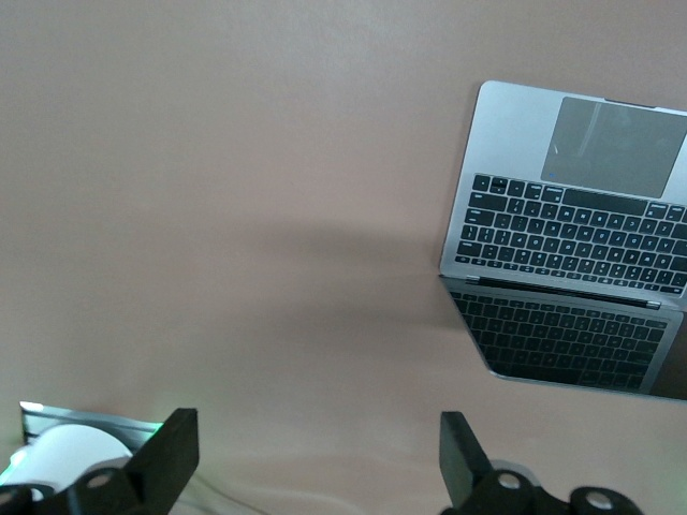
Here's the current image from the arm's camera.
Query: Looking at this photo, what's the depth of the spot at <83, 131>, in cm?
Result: About 43.8 cm.
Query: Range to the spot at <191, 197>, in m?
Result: About 0.459 m.
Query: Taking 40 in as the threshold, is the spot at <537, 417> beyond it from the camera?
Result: No.
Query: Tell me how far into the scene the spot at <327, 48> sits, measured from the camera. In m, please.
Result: About 0.408 m.
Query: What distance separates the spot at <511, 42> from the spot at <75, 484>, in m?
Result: About 0.464 m.
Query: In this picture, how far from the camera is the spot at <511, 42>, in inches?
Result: About 15.9 in.
